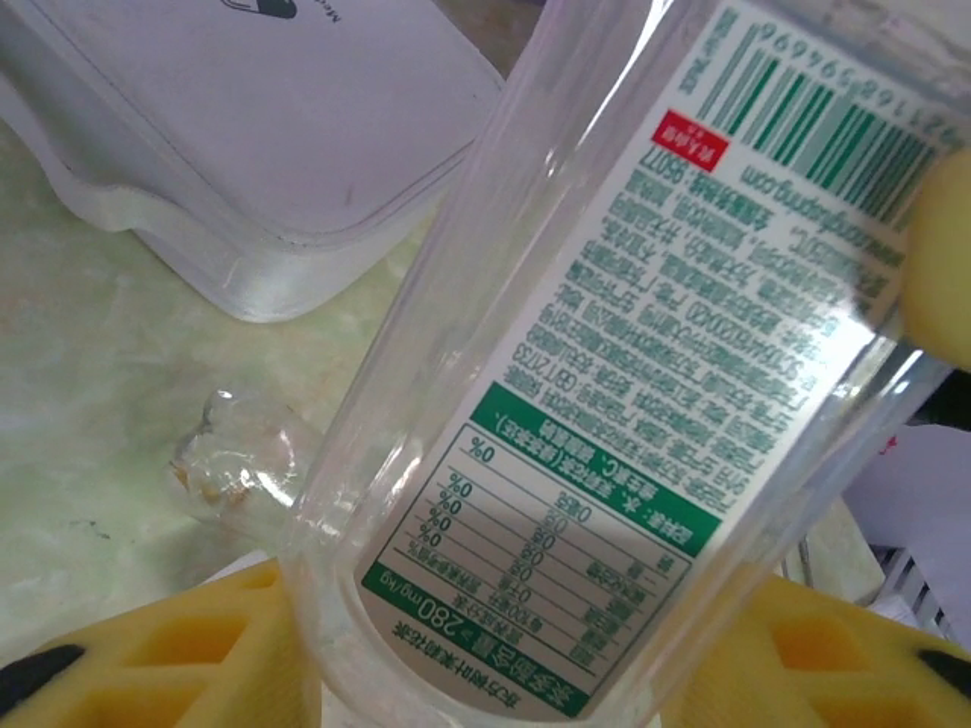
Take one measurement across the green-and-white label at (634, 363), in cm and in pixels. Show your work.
Actual span ≈ 3.3 cm
Opposite edges: (533, 298), (780, 458)
Span in pixels = sqrt((780 - 533)^2 + (458 - 298)^2) = 294 px
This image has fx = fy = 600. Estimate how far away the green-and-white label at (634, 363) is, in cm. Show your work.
Depth = focal length * actual span / span in pixels = 600 * 3.3 / 294 = 6.7 cm
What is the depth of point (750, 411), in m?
0.07
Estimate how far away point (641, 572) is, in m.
0.07
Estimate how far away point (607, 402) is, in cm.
6.7
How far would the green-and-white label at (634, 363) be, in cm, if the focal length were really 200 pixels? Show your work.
Depth = focal length * actual span / span in pixels = 200 * 3.3 / 294 = 2.2 cm
